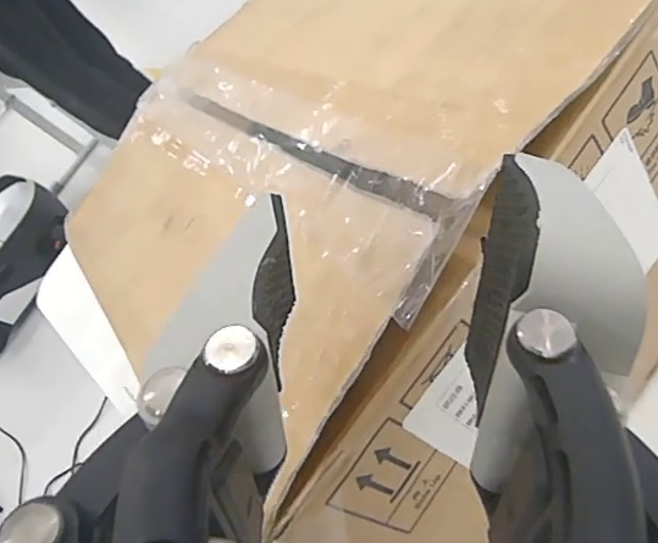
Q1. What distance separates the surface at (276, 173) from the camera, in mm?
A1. The camera is 256 millimeters from the surface at (276, 173).

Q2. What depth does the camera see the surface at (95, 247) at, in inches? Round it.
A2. The surface at (95, 247) sits about 14 inches away.

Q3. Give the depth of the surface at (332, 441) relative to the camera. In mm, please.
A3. 178 millimeters or so.

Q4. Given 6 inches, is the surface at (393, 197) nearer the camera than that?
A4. no

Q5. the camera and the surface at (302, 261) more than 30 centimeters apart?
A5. no

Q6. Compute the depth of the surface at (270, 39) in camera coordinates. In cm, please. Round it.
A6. 34 centimeters from the camera.

